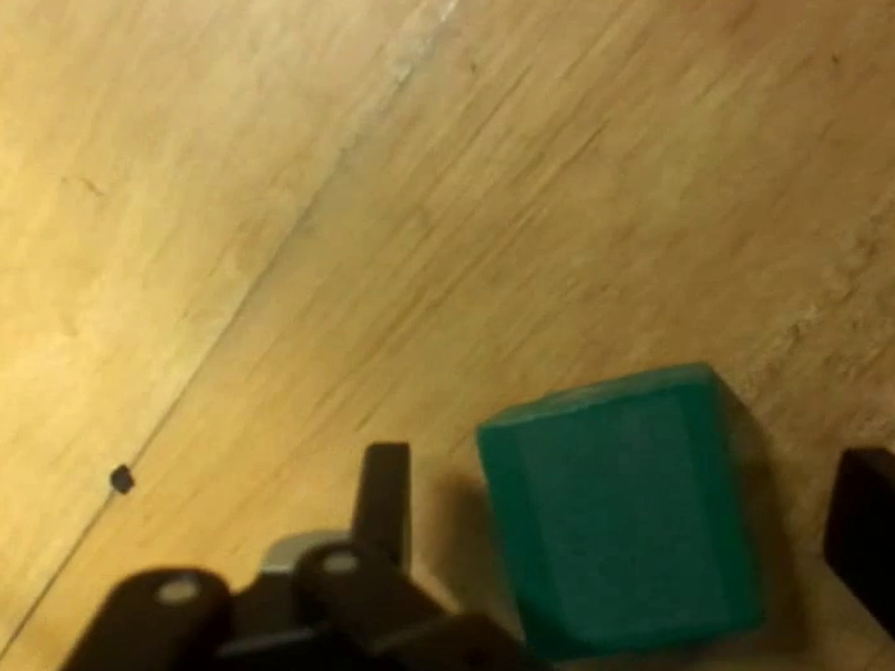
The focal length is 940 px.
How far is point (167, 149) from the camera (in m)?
0.198
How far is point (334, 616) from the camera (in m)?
0.105
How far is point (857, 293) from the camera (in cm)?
17.1
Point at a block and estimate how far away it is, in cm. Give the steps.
Location: (622, 515)
Edges: (494, 542), (743, 494)
Size in pixels = sqrt((743 - 494)**2 + (542 - 494)**2) = 254 px
True size ~ 4.3 cm
Depth = focal length * true size / size in pixels = 940 * 4.3 / 254 = 15.9 cm
